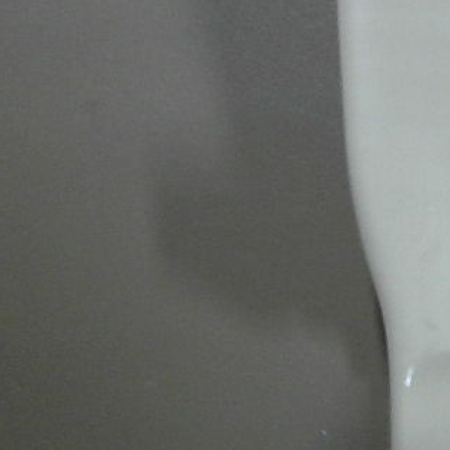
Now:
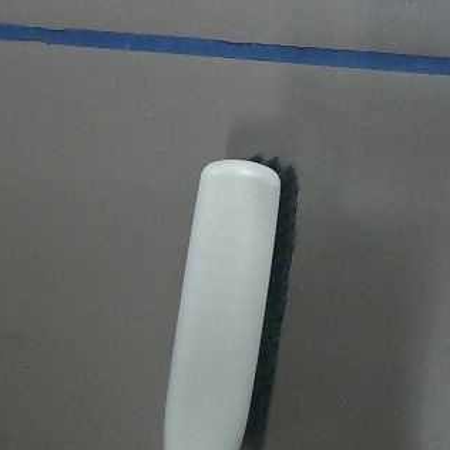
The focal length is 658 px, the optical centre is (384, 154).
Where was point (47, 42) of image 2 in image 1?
out of view
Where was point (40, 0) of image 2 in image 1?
out of view
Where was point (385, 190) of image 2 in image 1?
out of view
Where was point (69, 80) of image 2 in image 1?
out of view
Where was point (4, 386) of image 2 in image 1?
out of view
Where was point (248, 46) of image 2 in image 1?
out of view
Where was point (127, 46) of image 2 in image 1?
out of view
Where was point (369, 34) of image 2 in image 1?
out of view
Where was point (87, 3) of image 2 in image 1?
out of view
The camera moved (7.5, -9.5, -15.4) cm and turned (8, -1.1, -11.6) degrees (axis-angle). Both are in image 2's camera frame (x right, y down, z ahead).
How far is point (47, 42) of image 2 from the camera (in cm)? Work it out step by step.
Same point in image 1: out of view, so can't triangulate
Depth by eye ≈ 38.2 cm
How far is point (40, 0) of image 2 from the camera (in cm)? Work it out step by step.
Same point in image 1: out of view, so can't triangulate
Depth by eye ≈ 38.5 cm
